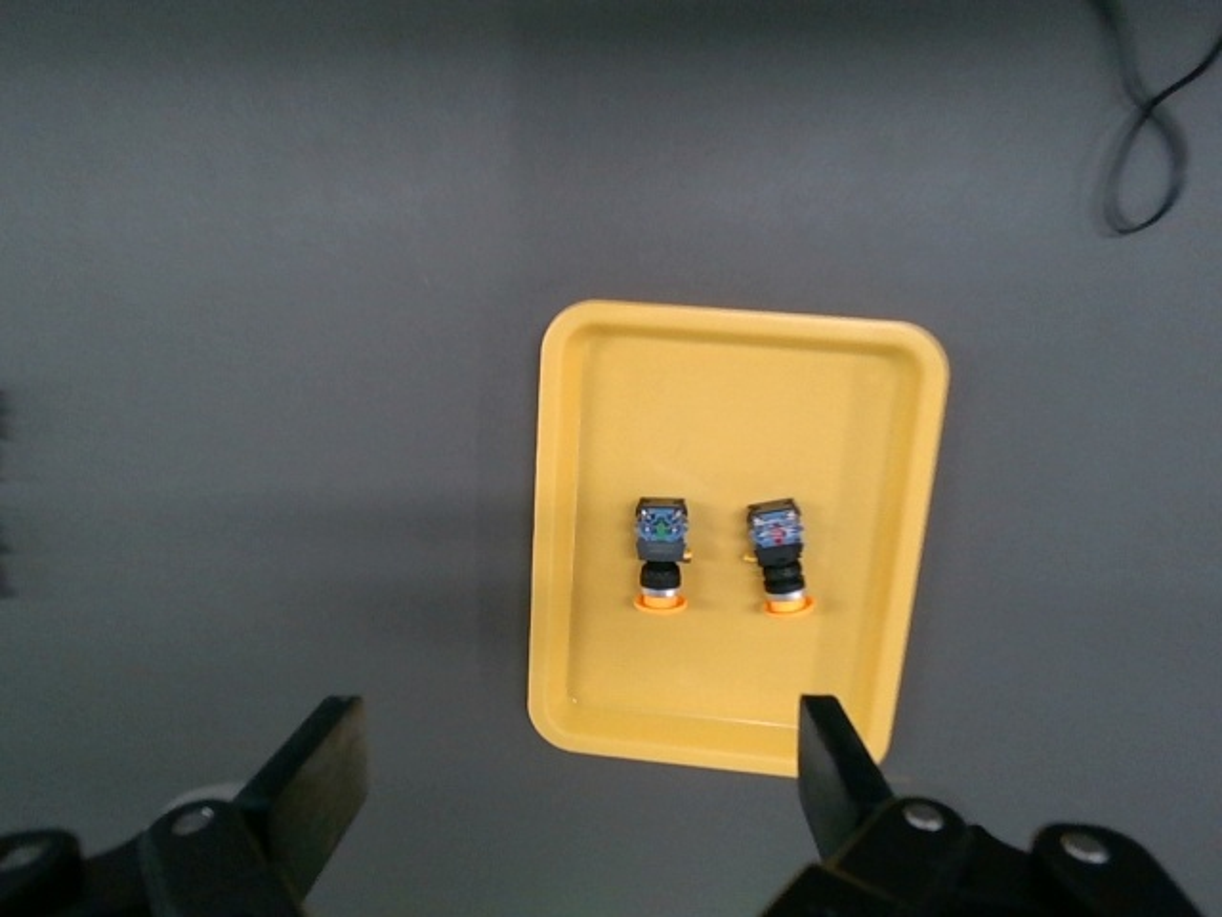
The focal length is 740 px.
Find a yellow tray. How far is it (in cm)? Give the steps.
Location: (726, 402)
Edge pixels: (713, 766), (748, 311)
Size in the image = sqrt((748 - 713)^2 + (766 - 311)^2) = 456 px
Physical size ≈ 33.5 cm
Depth = focal length * physical size / size in the image = 740 * 33.5 / 456 = 54.4 cm
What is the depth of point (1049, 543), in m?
0.516
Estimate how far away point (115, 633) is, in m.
0.614
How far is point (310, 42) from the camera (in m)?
0.497
